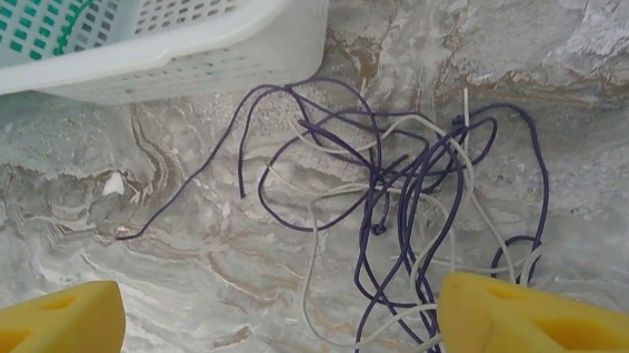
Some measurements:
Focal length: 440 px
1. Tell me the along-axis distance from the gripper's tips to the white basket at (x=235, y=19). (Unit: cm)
9.9
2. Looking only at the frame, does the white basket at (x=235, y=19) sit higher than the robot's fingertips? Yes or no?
Yes.
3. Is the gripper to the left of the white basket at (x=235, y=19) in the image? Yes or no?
No.
